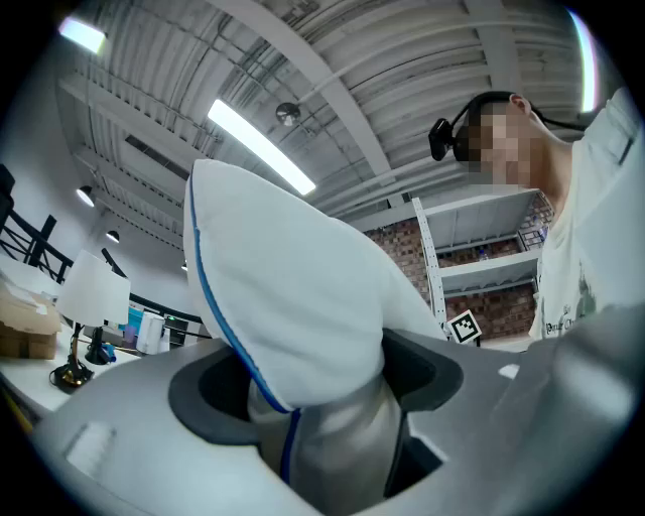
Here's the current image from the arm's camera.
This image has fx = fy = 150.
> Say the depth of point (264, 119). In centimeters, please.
It's about 113.0 cm away.
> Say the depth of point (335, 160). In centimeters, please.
It's about 171.0 cm away.
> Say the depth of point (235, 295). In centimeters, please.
It's about 5.2 cm away.
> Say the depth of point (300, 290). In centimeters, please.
It's about 6.0 cm away.
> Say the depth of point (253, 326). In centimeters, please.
It's about 5.0 cm away.
